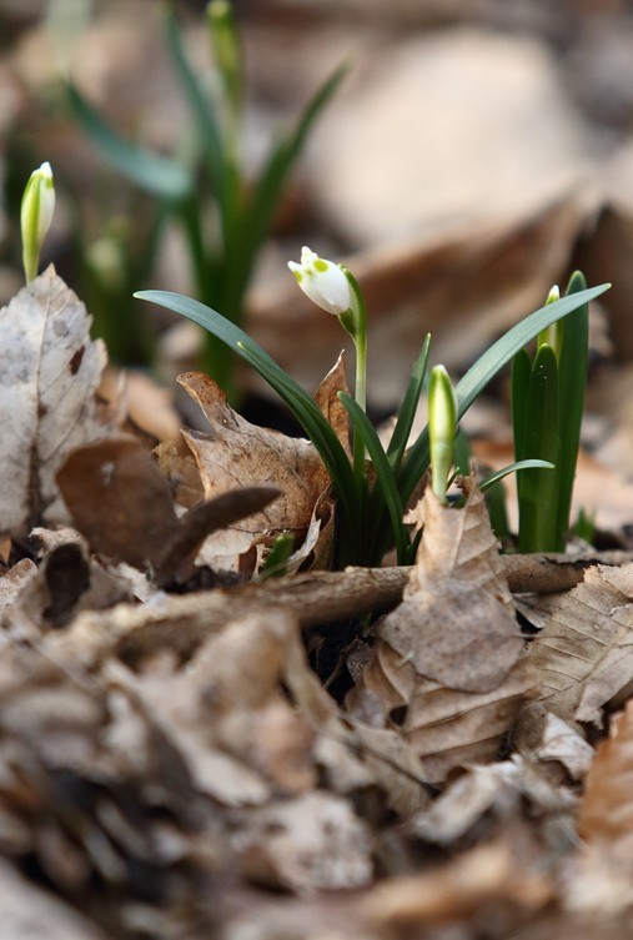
Query: Length of the snowdrop bud at x=441, y=427? (Unit: centimeters)
Result: 3.3 cm
Query: Would the curled dry leaf at x=451, y=647 go between two walls 2 cm apart?
Result: no
Query: Would you mind estimating how wide the snowdrop bud at x=441, y=427 is? (Unit: centimeters)
Result: 0.7 cm
